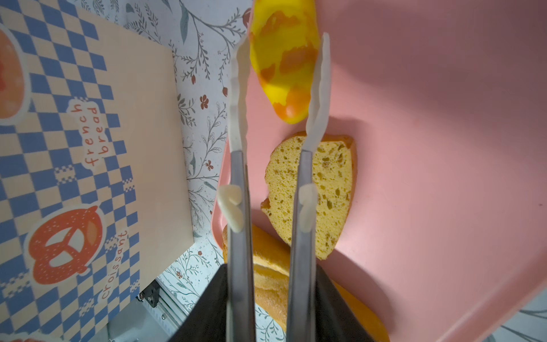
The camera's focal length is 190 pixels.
Question: Can you tell me how I should move the hand, sideways, vertically and forward or back, to get to the pink tray at x=439, y=105?
Answer: 12.2 centimeters right, 6.3 centimeters up and 7.8 centimeters forward

